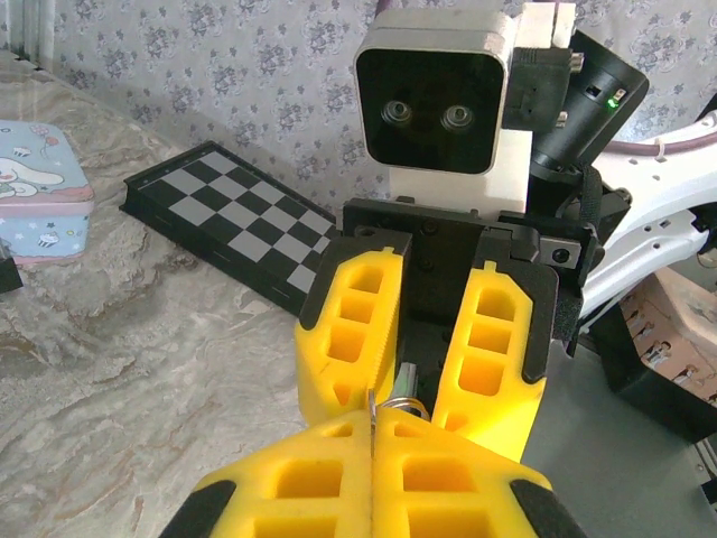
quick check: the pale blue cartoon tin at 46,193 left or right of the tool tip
Going by the photo, left.
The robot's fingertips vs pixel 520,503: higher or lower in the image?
In the image, the robot's fingertips appear higher than pixel 520,503.
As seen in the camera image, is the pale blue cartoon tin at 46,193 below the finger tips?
No.
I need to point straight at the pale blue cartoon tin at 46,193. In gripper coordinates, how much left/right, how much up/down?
It's 28.9 cm left and 3.4 cm down in the gripper's frame.
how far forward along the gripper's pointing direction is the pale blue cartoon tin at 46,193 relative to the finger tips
30.9 cm or so.
